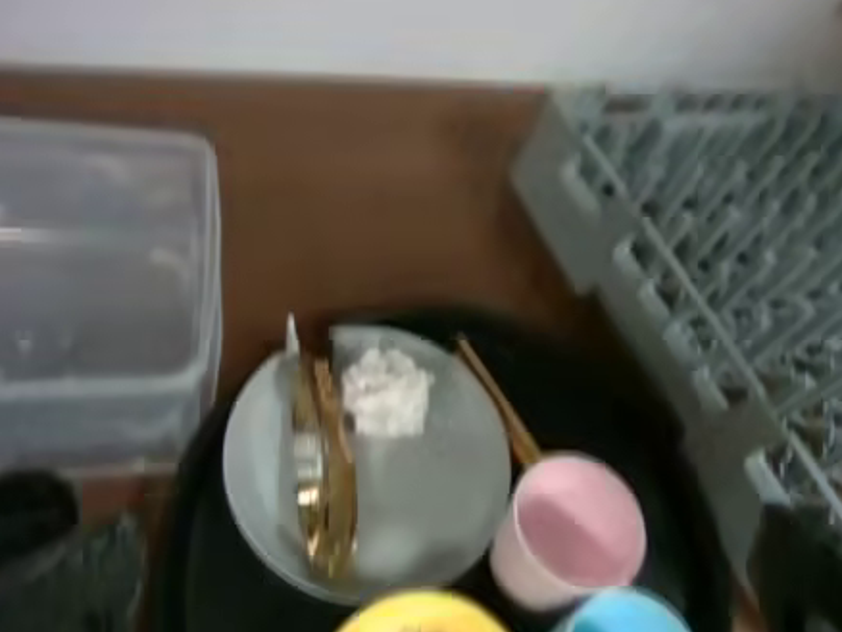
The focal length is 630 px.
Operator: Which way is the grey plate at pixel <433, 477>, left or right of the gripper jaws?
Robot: left
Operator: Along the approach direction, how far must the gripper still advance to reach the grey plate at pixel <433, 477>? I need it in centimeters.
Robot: 26.5
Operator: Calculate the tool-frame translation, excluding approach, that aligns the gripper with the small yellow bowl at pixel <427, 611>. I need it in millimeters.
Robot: left 13, then down 224
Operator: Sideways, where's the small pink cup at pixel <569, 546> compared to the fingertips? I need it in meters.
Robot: right 0.075
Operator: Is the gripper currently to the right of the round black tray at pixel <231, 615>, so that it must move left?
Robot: yep
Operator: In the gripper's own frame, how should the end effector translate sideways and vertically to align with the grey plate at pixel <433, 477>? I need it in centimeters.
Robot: left 1.3, then down 21.3
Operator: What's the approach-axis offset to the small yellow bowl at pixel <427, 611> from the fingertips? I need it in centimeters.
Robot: 16.6
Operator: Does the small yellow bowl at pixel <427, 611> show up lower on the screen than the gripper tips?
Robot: yep
